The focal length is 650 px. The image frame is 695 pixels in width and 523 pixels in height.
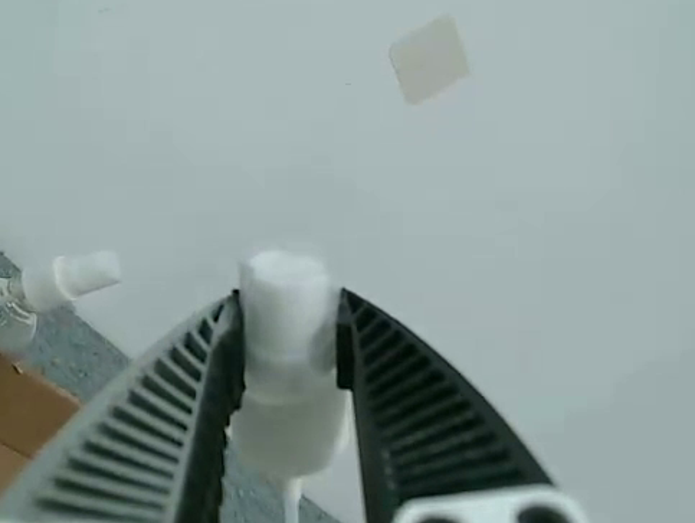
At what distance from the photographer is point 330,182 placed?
19.60 inches

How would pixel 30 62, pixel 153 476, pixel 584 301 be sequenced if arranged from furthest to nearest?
1. pixel 584 301
2. pixel 30 62
3. pixel 153 476

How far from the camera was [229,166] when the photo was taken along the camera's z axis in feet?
1.54

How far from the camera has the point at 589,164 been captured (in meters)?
0.53

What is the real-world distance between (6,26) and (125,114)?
0.09 meters

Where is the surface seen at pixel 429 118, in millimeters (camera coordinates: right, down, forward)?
(62, -108, 492)

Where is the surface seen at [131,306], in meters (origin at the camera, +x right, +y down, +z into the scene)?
(-0.170, 0.035, 0.508)

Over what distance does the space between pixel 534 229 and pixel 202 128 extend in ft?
0.94

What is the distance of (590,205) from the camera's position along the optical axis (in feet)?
1.81

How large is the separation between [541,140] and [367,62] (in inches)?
6.17

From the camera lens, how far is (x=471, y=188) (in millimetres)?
524

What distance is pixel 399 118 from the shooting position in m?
0.49

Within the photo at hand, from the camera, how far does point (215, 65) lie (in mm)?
431

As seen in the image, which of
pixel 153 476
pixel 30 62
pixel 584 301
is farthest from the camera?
pixel 584 301

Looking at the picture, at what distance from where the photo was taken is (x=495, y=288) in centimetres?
57.3

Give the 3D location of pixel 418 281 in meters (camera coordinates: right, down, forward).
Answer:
(0.060, 0.017, 0.557)

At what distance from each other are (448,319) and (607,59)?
244mm

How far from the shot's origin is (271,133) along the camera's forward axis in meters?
0.47

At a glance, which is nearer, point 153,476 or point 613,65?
point 153,476

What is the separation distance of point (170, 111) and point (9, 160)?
114 millimetres

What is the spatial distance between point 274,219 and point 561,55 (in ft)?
0.81

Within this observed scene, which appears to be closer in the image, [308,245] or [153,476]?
[153,476]

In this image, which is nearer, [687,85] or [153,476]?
[153,476]
